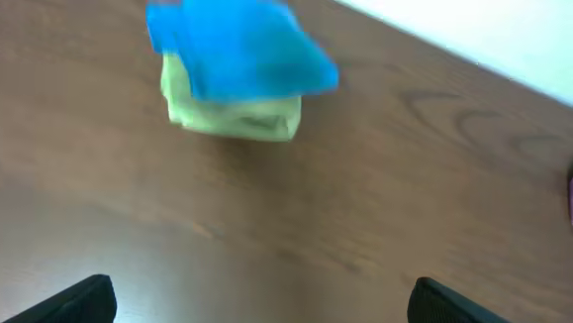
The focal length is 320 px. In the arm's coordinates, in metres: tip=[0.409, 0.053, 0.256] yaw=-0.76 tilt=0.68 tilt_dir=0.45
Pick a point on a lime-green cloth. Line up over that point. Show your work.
Lime-green cloth: pixel (259, 120)
Where the gripper would land: (190, 250)
Gap right in the image ≈ 0.066 m
Gap up in the image ≈ 0.140 m
Image right, in the arm's axes = (cos(yaw), sin(yaw)) = (cos(-0.76), sin(-0.76)) = (0.725, -0.689)
Image up, in the arm's axes = (-sin(yaw), cos(yaw)) = (0.689, 0.725)
Move = gap right × image right + gap up × image up = 0.066 × (0.725, -0.689) + 0.140 × (0.689, 0.725) = (0.144, 0.056) m
Target = tip + move = (0.409, 0.053) + (0.144, 0.056) = (0.553, 0.109) m
Distance to move = √(0.144² + 0.056²) = 0.155 m
Already lined up (within 0.02 m)? 0.155 ≥ 0.02, so no
